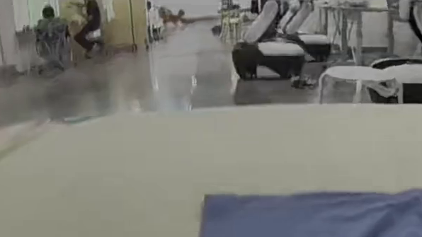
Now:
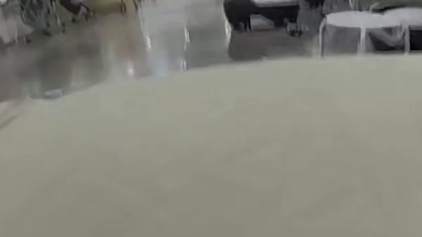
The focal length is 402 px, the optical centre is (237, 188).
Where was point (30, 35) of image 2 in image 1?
[43, 66]
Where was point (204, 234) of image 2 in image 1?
[193, 232]
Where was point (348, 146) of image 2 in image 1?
[320, 175]
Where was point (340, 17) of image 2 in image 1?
[341, 70]
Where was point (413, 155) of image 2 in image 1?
[374, 185]
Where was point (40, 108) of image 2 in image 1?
[57, 131]
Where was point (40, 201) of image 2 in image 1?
[58, 202]
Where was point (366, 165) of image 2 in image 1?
[332, 190]
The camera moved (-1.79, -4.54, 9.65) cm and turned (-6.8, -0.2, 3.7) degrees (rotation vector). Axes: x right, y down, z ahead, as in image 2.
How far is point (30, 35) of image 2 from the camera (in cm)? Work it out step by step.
In image 1: (43, 66)
Lens distortion: too large to triangulate
Depth ≈ 581.7 cm
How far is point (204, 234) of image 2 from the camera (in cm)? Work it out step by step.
In image 1: (193, 232)
Lens distortion: small
Without the rotation = (193, 232) rotated by (6.8, 0.2, -3.7) degrees = (196, 187)
Parallax in y = 187 − 234 = -47 px
Pixels from centre = 187 − 188 = -1 px
Depth = (focal length × move down − pixels from centre × move ahead) / parallax = (402 × (-4.54) − (-1) × 9.65) / (-47) = (-1825.08 − (-9.65)) / (-47) = -1815.43 / (-47) = 38.6 cm
